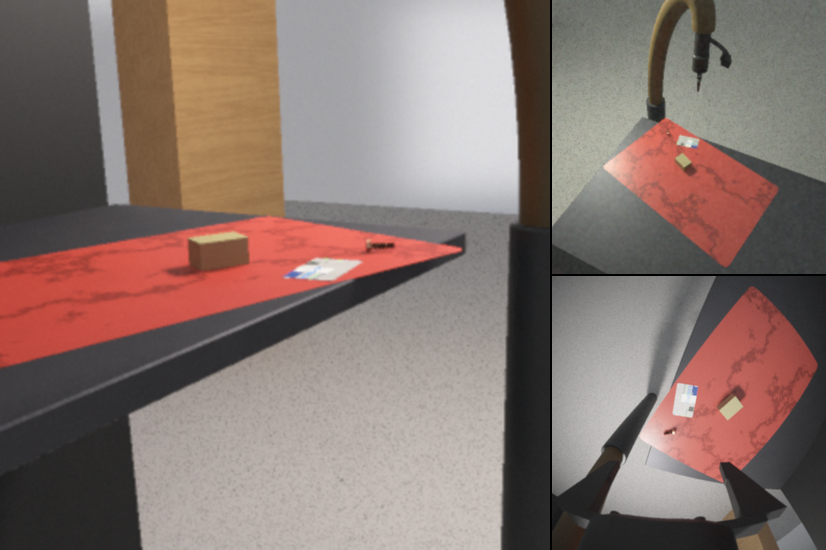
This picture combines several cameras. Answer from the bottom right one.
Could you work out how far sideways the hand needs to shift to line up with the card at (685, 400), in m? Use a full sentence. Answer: Centering the tool tip on the card at (685, 400) calls for a sideways translation of 0.02 m right.
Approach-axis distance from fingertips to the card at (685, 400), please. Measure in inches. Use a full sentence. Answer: In the pointing direction, the distance still to close between the jaws and the card at (685, 400) is 11 in.
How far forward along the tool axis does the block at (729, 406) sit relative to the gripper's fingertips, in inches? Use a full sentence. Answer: Measured along the approach axis, the fingertips are short of the block at (729, 406) by 10 in.
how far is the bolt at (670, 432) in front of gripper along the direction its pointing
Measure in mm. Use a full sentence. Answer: Along the tool axis, the bolt at (670, 432) sits beyond the tool tip by 275 mm.
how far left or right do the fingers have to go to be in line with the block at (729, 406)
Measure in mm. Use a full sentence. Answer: In the left-right direction, the block at (729, 406) is displaced from the claw by 134 mm right.
